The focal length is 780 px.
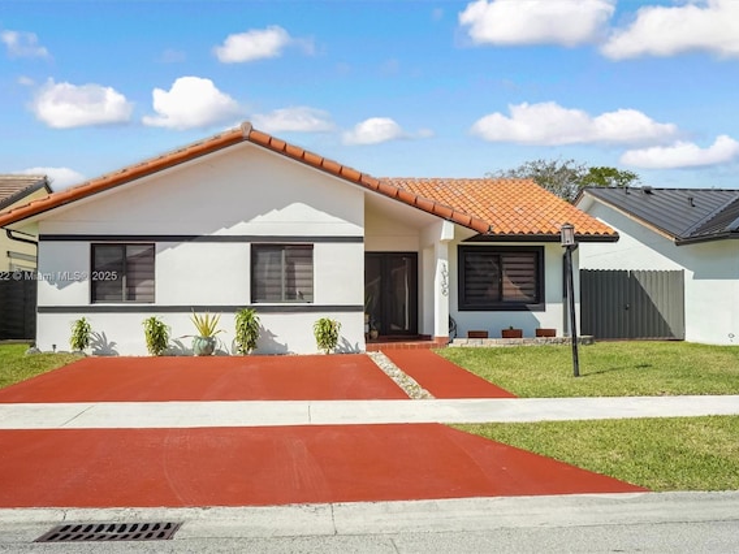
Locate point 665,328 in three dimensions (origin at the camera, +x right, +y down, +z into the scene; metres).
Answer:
(8.26, 1.43, 21.72)

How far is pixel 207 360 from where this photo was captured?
1625 centimetres

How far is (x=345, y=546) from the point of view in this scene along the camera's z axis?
18.6ft

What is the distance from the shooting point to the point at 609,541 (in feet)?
19.1

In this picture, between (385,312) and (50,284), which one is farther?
(385,312)

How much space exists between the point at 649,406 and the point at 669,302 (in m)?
11.5

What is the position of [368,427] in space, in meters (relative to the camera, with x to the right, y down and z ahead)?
(-0.01, 1.90, 9.84)

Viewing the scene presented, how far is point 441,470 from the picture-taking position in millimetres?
7799

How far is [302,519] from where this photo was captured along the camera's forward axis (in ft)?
20.8

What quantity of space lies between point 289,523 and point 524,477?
2483 mm

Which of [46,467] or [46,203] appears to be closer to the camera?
[46,467]

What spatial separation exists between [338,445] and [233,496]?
83.4 inches

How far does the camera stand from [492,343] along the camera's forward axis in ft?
60.9

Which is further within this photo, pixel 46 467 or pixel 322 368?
pixel 322 368

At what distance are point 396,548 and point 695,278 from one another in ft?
59.3

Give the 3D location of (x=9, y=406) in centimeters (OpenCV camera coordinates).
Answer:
(-517, 186, 1114)

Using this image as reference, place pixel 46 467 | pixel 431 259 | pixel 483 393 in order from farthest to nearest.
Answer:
1. pixel 431 259
2. pixel 483 393
3. pixel 46 467

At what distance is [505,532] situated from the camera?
6054 millimetres

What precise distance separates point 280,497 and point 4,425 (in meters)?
4.85

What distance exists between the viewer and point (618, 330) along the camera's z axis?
2140 cm

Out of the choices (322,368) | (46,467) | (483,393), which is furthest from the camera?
(322,368)

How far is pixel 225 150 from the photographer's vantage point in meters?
17.1

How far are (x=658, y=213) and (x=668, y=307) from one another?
3421 mm
